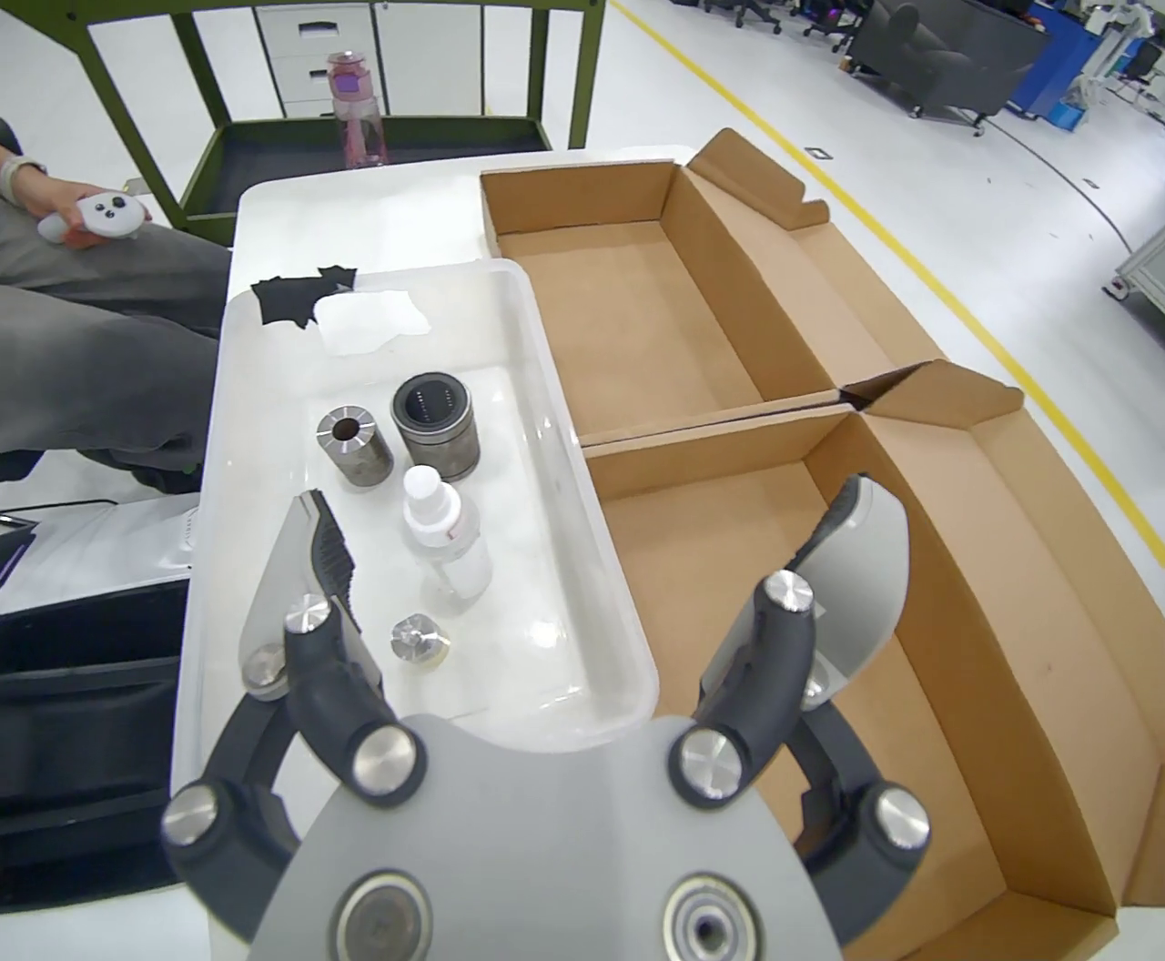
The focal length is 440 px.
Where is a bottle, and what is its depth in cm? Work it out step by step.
Pixel: (442, 521)
Edges: (412, 541), (479, 523)
Size in pixels = √((479 − 412)² + (541 − 523)²) = 69 px
Actual size ≈ 3.4 cm
Depth = focal length × actual size / size in pixels = 440 × 3.4 / 69 = 21.7 cm
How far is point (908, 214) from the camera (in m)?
1.84
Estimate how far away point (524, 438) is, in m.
0.35
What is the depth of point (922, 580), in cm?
27.5
